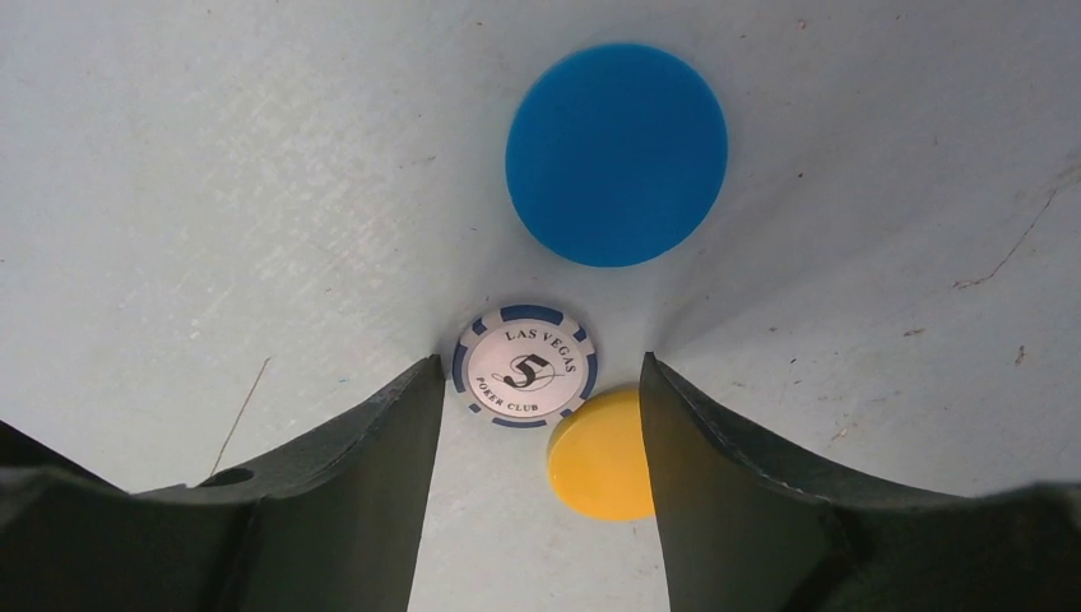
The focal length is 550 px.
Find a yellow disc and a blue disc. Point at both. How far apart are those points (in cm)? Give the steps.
Yellow disc: at (598, 471), depth ≈ 16.9 cm
Blue disc: at (617, 143), depth ≈ 12.1 cm
Offset across the image ≈ 8.7 cm
Depth offset = 16.9 − 12.1 = 4.8 cm
Straight-line distance = √(offset across the image² + depth offset²) = √(8.7² + 4.8²) = 9.9 cm
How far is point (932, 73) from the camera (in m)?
0.122
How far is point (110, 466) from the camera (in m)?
0.164
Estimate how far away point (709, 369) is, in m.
0.158
